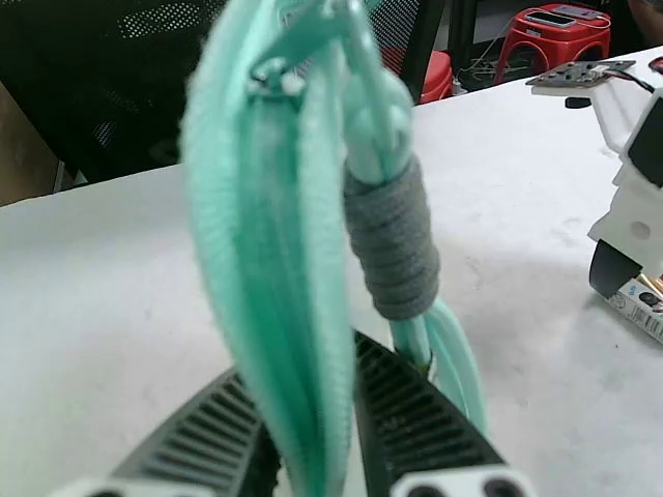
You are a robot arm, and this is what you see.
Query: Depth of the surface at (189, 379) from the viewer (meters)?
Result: About 0.281 meters
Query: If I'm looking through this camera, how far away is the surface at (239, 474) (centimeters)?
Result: About 11.8 centimeters
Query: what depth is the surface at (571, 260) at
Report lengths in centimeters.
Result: About 32.6 centimeters
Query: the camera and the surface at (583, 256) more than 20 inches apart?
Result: No
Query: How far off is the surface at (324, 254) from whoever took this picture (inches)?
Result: About 4.8 inches
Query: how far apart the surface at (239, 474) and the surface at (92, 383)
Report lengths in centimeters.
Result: About 20.9 centimeters
